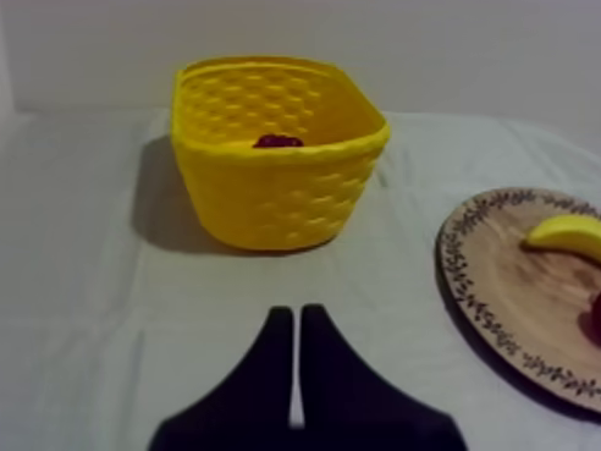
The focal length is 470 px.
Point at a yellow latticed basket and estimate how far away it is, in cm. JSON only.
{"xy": [277, 193], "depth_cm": 38.0}
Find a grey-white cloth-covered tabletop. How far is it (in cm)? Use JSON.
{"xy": [58, 297], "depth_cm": 37.1}
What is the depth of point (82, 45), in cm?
62.1
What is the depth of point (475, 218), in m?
0.488
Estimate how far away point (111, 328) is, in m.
0.352
